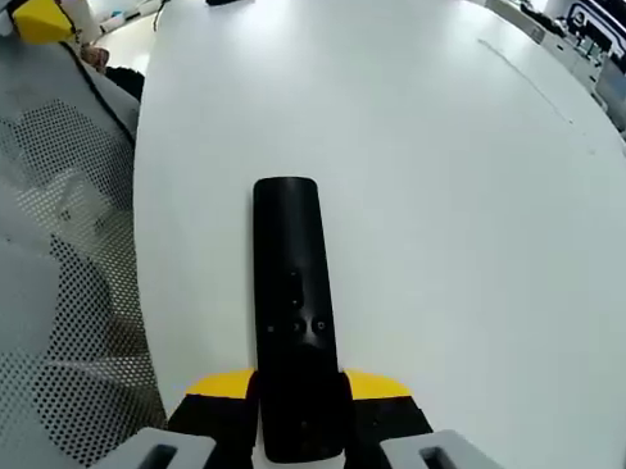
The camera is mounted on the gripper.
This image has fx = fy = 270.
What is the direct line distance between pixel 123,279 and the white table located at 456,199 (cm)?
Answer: around 23.3cm
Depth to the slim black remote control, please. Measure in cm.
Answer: around 12.2cm
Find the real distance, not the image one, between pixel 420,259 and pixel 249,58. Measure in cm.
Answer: around 26.4cm
